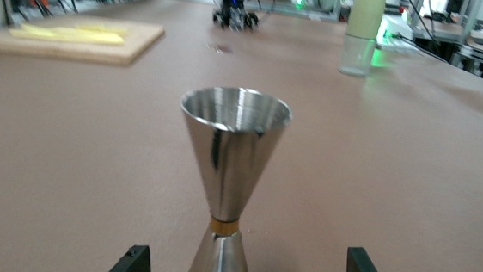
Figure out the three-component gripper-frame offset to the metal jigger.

right: 0.4 cm, up: 6.7 cm, forward: 0.4 cm

